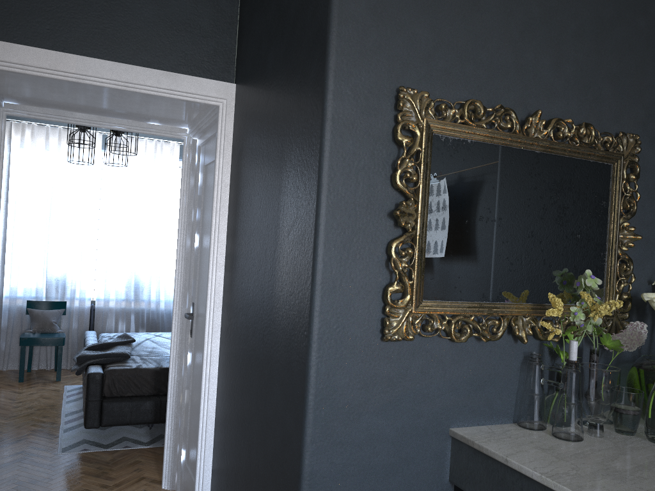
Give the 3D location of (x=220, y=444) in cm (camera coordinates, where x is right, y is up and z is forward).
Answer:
(-48, -84, 252)

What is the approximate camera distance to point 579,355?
2056 mm

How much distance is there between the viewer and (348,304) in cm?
168

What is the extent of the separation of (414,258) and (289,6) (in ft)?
3.29

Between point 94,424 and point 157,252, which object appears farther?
point 157,252

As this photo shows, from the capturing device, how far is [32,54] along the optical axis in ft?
7.56

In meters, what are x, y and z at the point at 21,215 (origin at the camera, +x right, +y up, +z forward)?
(-3.41, 0.43, 6.32)

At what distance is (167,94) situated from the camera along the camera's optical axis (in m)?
2.55

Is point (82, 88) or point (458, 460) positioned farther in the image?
point (82, 88)

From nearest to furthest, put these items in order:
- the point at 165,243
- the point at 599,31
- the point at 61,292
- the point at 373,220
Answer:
the point at 373,220 → the point at 599,31 → the point at 61,292 → the point at 165,243

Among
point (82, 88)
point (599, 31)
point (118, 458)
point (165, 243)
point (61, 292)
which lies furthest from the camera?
point (165, 243)

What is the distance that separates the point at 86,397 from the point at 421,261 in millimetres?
3245

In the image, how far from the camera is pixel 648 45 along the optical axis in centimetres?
216

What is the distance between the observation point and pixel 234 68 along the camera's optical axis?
267 centimetres

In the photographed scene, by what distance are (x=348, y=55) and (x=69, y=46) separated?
1394 millimetres

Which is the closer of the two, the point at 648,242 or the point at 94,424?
the point at 648,242

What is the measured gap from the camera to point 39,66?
232cm

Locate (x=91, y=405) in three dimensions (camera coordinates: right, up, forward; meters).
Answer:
(-1.69, -1.08, 4.06)

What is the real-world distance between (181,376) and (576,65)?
2721 millimetres

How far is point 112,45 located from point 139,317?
16.0 feet

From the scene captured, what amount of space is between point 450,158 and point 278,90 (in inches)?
27.0

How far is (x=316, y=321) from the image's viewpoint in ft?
5.38

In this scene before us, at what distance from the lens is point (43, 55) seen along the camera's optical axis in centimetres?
232
